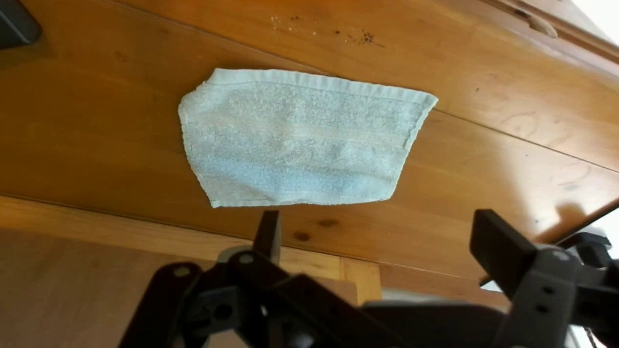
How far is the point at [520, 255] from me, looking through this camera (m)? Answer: approximately 0.125 m
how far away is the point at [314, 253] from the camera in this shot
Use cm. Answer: approximately 56.2 cm
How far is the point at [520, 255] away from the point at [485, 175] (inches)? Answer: approximately 13.4 in
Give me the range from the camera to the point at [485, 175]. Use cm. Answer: approximately 43.4 cm
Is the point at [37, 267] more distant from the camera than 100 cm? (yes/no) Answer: no
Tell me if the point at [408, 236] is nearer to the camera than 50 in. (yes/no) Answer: yes
